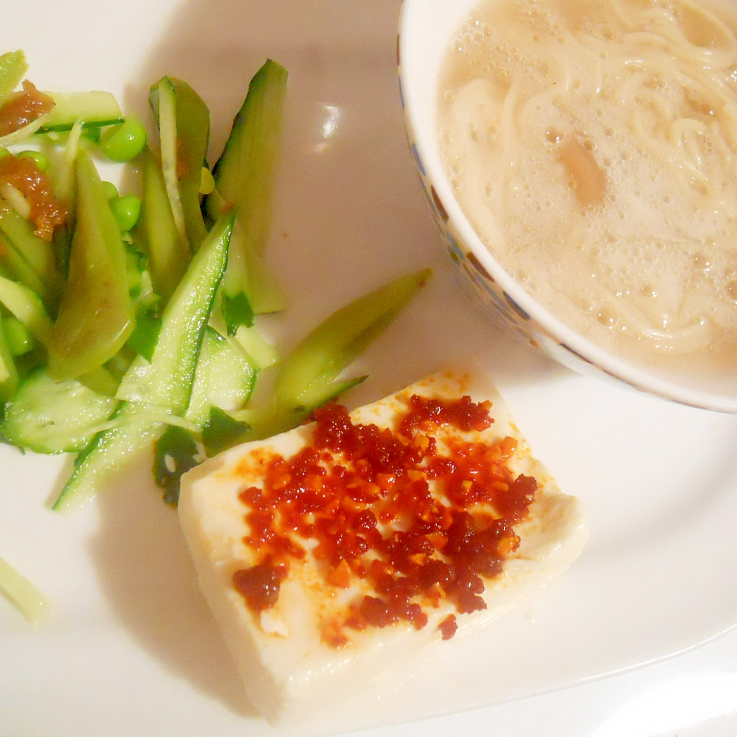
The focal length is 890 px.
<question>the block of tofu broader than 1 inch
Yes or no?</question>
<answer>Yes.</answer>
<question>Tell me the distance between the camera and the green vegetable strip near 90,285. (in inches) Reply in plain English.</question>
<answer>It's 8.1 inches away.</answer>
<question>How long is the green vegetable strip near 90,285 in actual size? (in inches) Reply in plain English.</question>
<answer>Around 2.0 inches, longest side.</answer>
<question>how far away is the block of tofu from the camera in this shot
(in inches) Reply in plain English.</question>
<answer>7.8 inches from the camera.</answer>
